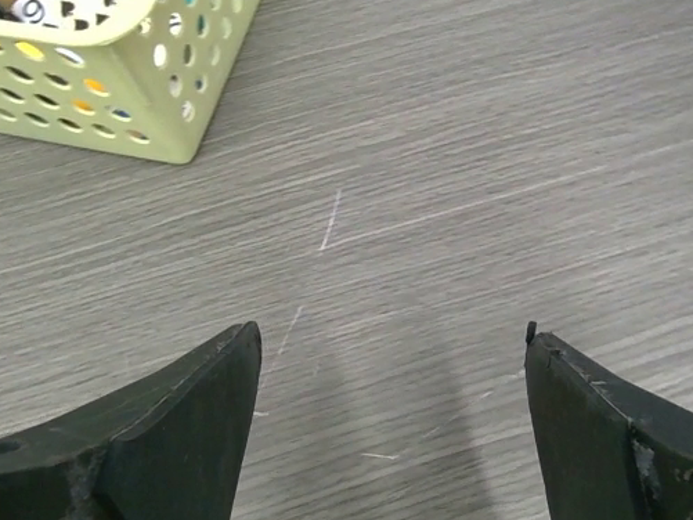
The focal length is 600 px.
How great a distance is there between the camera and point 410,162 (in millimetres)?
256

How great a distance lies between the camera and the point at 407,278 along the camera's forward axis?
0.769 ft

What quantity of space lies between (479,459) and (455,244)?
0.275 ft

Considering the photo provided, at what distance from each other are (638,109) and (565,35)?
0.169ft

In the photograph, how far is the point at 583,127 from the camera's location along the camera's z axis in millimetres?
253

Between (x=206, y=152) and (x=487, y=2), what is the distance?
0.152 meters

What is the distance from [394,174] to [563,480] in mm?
164

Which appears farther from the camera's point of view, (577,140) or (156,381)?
(577,140)

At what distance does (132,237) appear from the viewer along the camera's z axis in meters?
0.257

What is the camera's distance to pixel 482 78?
0.270 m

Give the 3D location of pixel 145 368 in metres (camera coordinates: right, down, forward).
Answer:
(-0.075, 0.041, 0.233)

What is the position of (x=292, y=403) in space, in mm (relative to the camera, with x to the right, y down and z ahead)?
(-19, 53, 220)

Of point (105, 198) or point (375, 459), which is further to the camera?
point (105, 198)

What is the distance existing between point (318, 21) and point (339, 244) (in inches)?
4.70

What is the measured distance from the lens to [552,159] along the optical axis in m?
0.249

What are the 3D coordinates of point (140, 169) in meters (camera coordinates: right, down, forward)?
(-0.088, -0.039, 0.269)

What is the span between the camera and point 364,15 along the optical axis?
0.292 meters

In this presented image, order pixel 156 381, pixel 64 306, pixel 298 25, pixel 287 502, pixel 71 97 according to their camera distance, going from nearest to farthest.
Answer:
pixel 156 381, pixel 287 502, pixel 71 97, pixel 64 306, pixel 298 25

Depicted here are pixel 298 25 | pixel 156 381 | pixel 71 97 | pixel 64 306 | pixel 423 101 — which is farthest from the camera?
pixel 298 25

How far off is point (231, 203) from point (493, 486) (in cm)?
15.2

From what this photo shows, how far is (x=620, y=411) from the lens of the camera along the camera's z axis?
0.088 m

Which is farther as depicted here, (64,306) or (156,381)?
(64,306)

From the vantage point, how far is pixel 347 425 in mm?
214
